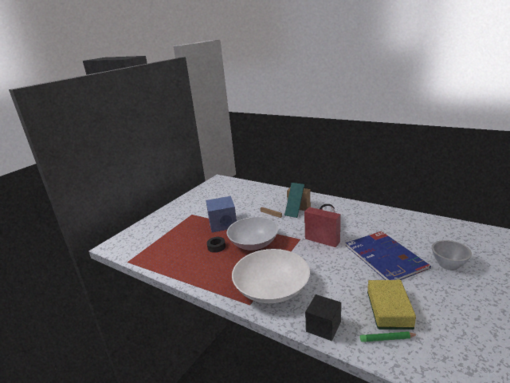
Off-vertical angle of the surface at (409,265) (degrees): 90°
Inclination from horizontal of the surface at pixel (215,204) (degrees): 0°
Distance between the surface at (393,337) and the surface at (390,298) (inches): 3 in
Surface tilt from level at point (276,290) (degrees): 0°
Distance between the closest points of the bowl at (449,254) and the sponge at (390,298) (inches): 5 in
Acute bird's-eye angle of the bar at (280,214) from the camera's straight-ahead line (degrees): 49°
